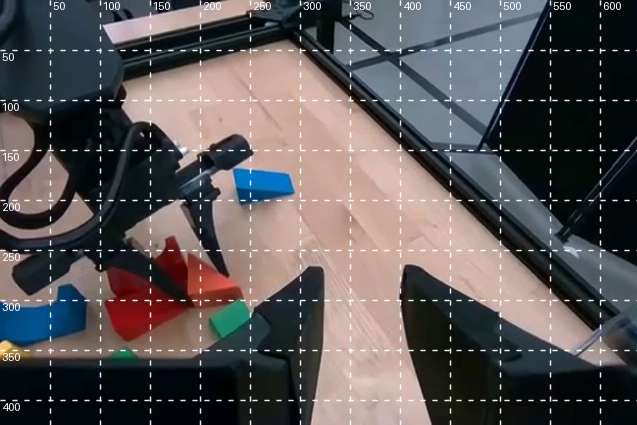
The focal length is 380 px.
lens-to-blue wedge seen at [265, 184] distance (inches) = 15.9
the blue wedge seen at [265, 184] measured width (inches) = 1.3
